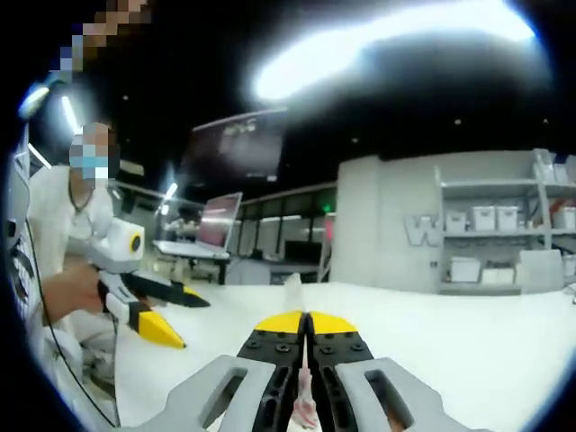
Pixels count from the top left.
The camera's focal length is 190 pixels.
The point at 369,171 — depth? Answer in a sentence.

From where the picture was taken, the point at 369,171 is about 2.90 m away.

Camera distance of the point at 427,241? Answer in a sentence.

Relative to the camera, the point at 427,241 sits at a depth of 2.32 m.

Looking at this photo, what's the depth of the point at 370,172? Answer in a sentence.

Along the camera's viewing axis, the point at 370,172 is 2.88 m out.

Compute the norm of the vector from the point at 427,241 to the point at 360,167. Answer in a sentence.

The point at 427,241 and the point at 360,167 sit about 1.61 m from each other.

